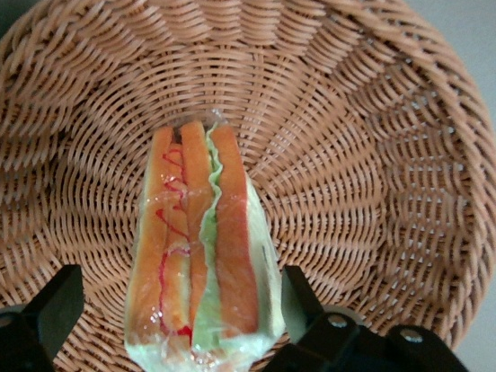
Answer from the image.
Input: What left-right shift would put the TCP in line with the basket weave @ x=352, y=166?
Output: right by 10.1 cm
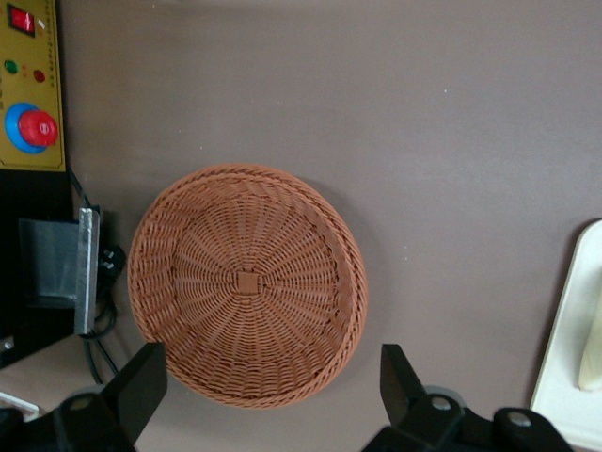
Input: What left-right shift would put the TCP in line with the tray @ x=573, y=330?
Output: right by 32.1 cm
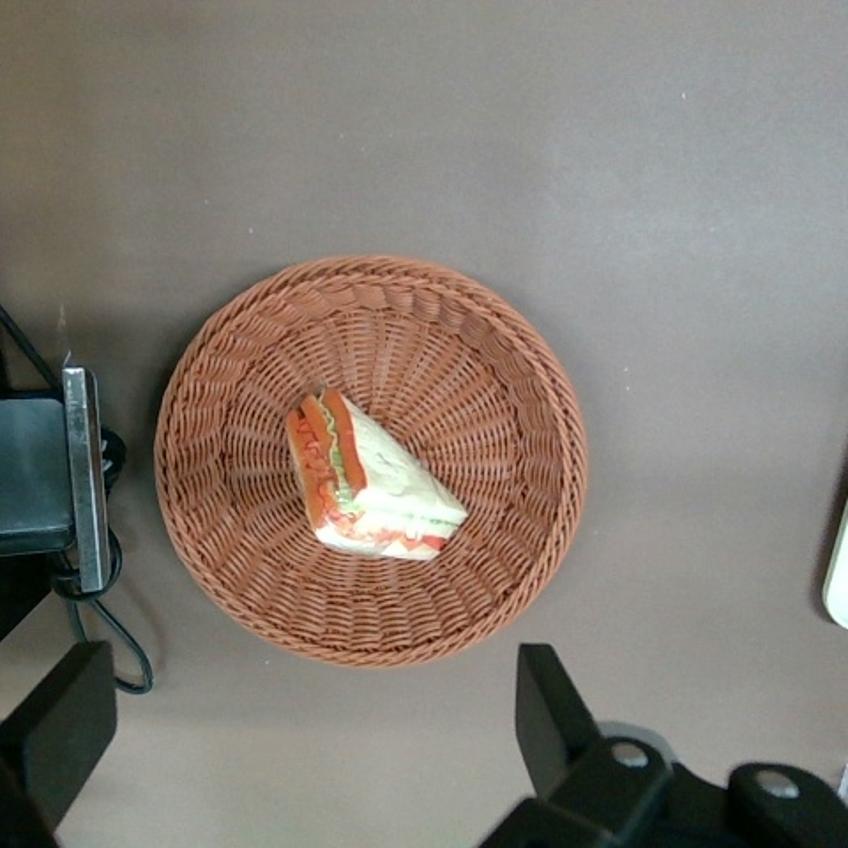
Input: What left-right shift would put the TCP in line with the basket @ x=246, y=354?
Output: left by 7.4 cm
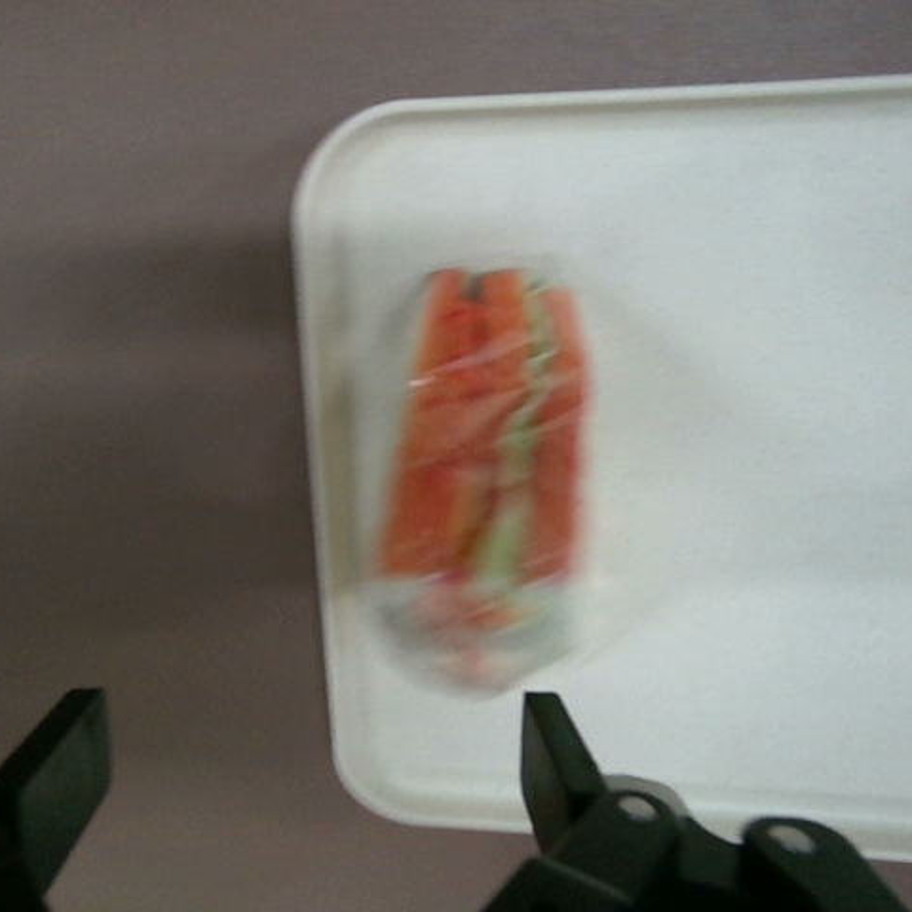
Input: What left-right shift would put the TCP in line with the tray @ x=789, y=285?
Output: right by 13.5 cm
